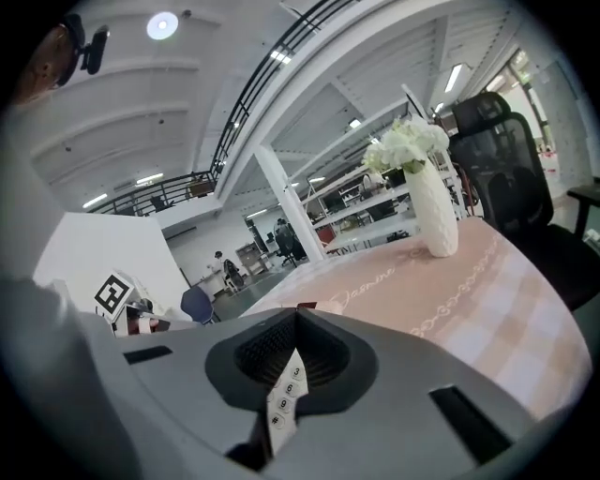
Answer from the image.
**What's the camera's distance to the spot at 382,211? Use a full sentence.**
In this image, the depth of the spot at 382,211 is roughly 2.352 m.

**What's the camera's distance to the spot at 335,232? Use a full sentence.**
In this image, the depth of the spot at 335,232 is roughly 2.658 m.

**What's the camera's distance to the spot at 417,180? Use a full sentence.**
In this image, the depth of the spot at 417,180 is roughly 0.193 m.

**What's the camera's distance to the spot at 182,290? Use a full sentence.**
In this image, the depth of the spot at 182,290 is roughly 1.655 m.

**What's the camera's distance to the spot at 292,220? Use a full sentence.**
In this image, the depth of the spot at 292,220 is roughly 2.305 m.

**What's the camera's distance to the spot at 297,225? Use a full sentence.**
In this image, the depth of the spot at 297,225 is roughly 2.282 m.

